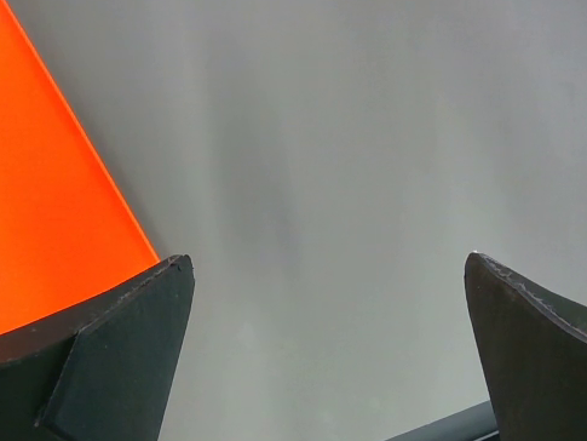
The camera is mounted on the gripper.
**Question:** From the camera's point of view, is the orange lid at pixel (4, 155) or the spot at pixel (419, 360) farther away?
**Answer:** the spot at pixel (419, 360)

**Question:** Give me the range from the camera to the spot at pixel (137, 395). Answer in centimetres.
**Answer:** about 11.1 cm

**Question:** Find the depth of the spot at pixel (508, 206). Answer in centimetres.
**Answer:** about 37.7 cm

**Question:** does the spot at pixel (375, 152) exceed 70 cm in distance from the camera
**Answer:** nope

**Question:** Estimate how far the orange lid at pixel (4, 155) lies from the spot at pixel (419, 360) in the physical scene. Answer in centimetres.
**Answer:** about 30.2 cm

